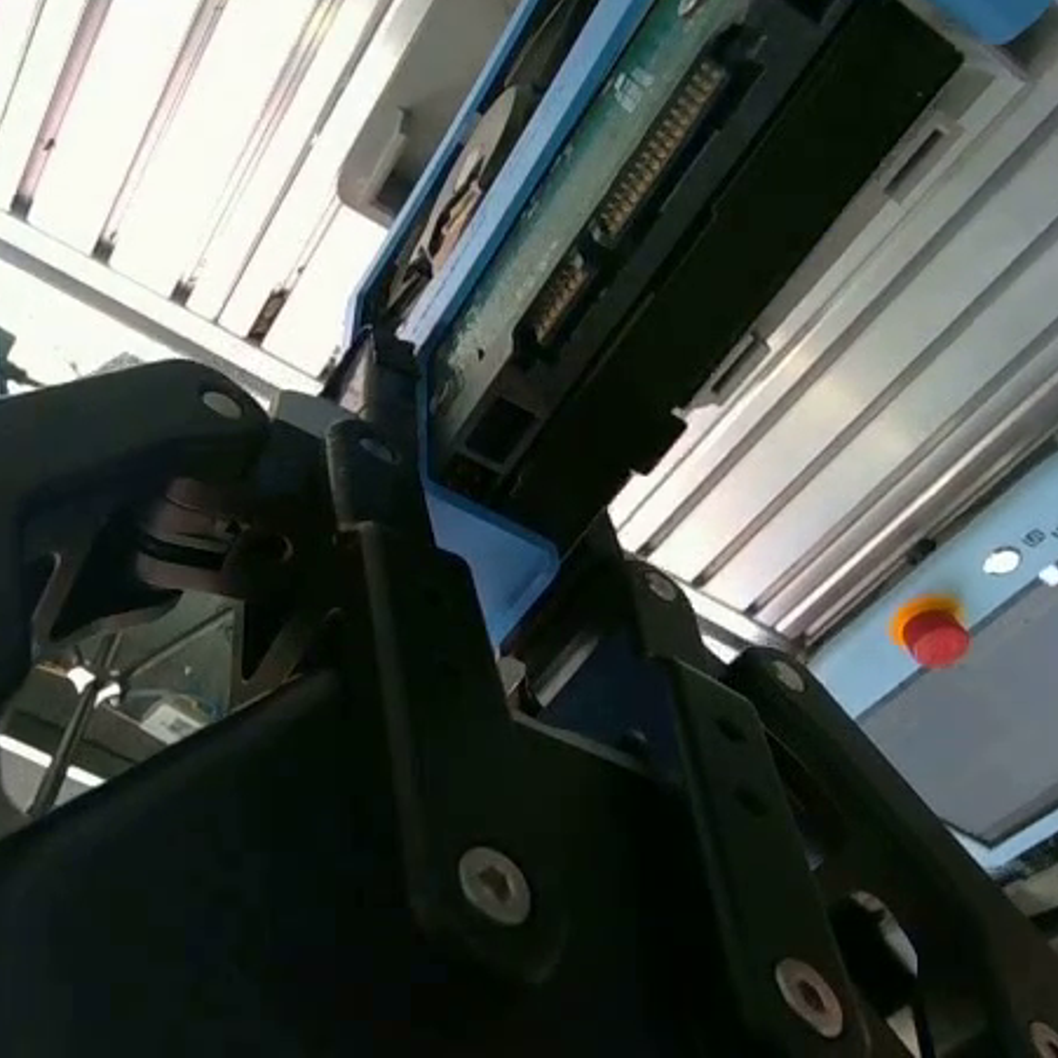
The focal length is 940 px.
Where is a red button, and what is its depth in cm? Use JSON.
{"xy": [934, 634], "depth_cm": 47.2}
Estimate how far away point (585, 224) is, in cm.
12.1
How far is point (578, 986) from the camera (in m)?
0.067
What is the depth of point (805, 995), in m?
0.070
